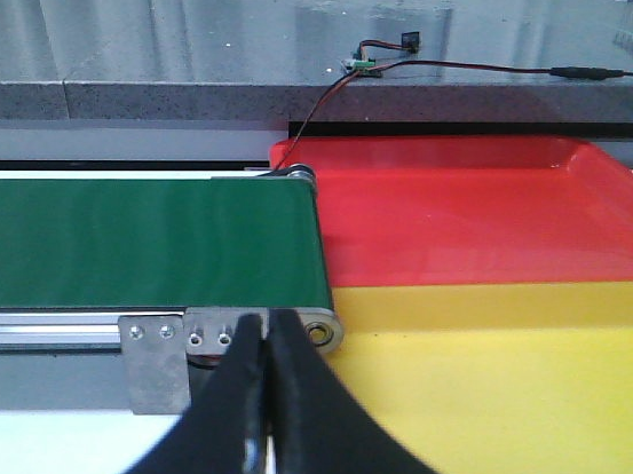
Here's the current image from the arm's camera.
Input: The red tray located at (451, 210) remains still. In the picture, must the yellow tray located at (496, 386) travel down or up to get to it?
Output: Up
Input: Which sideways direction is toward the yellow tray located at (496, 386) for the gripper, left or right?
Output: Right
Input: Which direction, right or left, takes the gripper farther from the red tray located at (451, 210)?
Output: Left
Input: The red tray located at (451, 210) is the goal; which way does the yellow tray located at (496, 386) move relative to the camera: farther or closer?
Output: Farther
